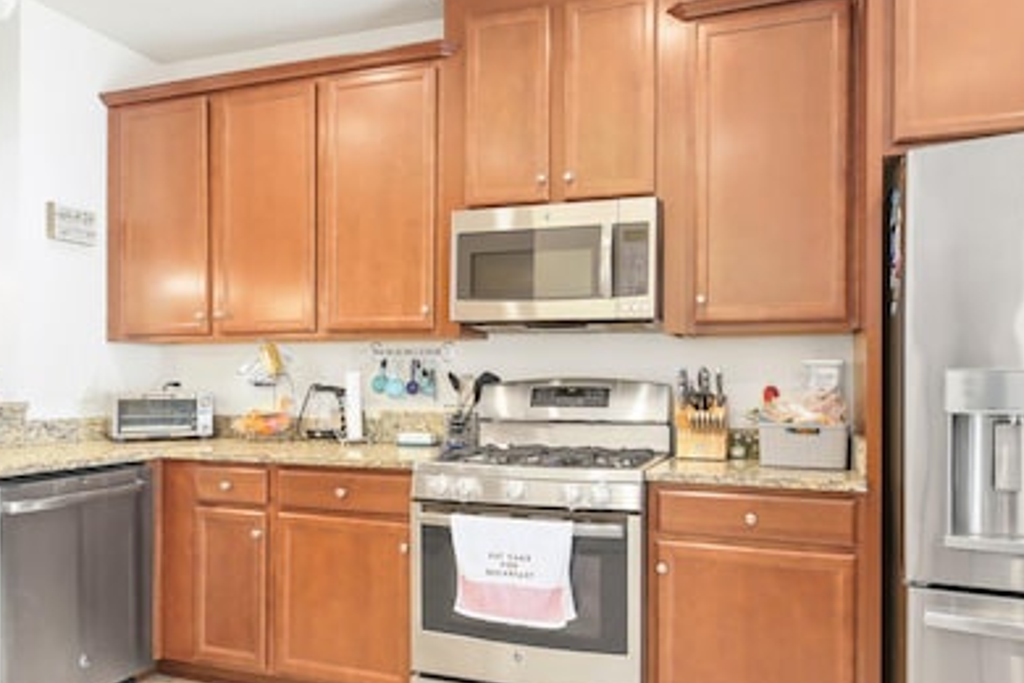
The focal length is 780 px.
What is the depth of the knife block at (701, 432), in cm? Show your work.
Endpoints: (712, 405), (712, 462)
Actual size ≈ 19.9 cm
Apparent size = 462 − 405 = 57 px
Depth = focal length × actual size / apparent size = 780 × 19.9 / 57 = 272.3 cm
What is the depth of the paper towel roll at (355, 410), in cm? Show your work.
Endpoints: (354, 369), (354, 442)
Actual size ≈ 30.8 cm
Apparent size = 442 − 369 = 73 px
Depth = focal length × actual size / apparent size = 780 × 30.8 / 73 = 329.1 cm
